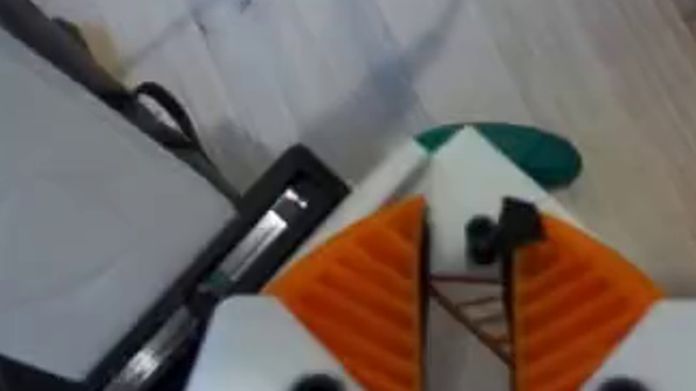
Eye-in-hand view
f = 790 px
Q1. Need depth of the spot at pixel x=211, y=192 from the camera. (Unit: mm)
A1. 191 mm

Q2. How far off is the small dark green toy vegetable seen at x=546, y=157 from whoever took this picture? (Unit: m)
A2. 0.360 m

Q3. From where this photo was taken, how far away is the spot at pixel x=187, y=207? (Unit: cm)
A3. 18.8 cm

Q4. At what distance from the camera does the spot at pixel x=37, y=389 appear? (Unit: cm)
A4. 20.8 cm

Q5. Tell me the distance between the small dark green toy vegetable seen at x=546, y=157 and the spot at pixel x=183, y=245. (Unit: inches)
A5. 8.5 in

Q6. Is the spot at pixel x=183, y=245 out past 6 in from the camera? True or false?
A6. True

